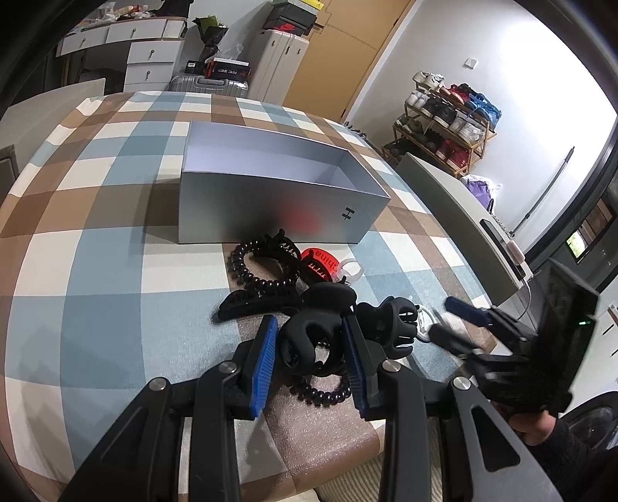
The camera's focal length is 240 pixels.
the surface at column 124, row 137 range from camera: 218 millimeters.
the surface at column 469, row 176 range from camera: 1200 millimeters.
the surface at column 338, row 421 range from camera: 127 millimeters.
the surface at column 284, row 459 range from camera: 99 millimeters.
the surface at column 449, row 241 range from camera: 387 millimeters.
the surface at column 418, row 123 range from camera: 1387 millimeters.
